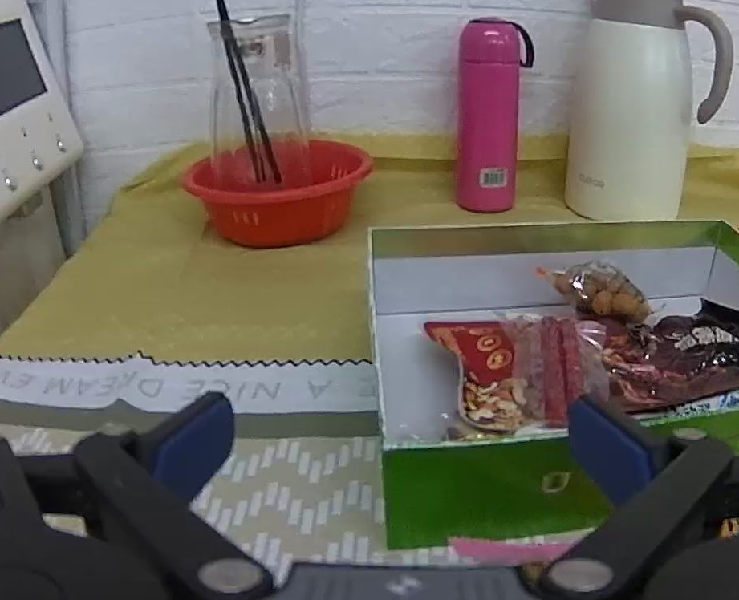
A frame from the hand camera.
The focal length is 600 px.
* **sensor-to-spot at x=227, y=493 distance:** 29.5 centimeters.
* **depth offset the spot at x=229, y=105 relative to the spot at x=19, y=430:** 18.5 centimeters.
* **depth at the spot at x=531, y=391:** 28.9 centimeters.
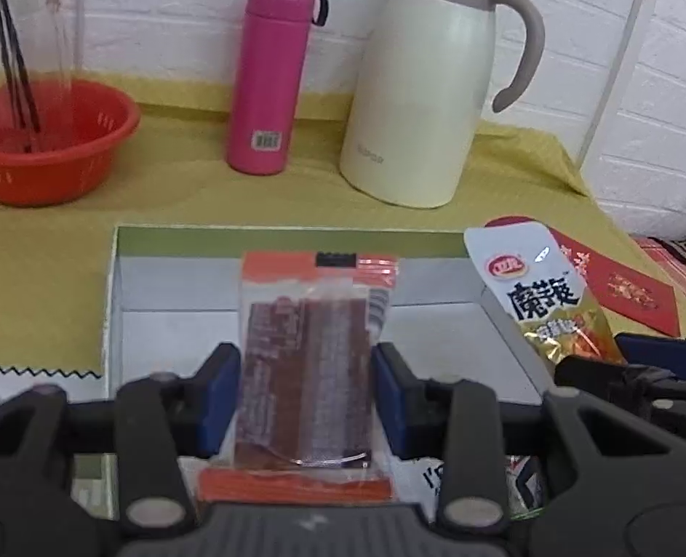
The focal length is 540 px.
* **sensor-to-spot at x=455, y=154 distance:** 53.3 centimeters.
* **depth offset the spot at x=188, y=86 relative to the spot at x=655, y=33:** -9.3 centimeters.
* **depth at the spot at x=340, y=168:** 57.5 centimeters.
